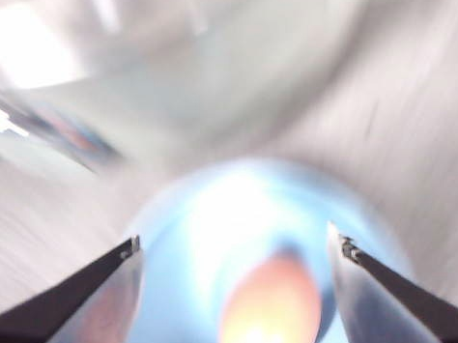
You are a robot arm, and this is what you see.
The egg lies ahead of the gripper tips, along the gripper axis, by 2.7 cm.
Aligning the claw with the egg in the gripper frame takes 1.3 cm right and 4.9 cm down.
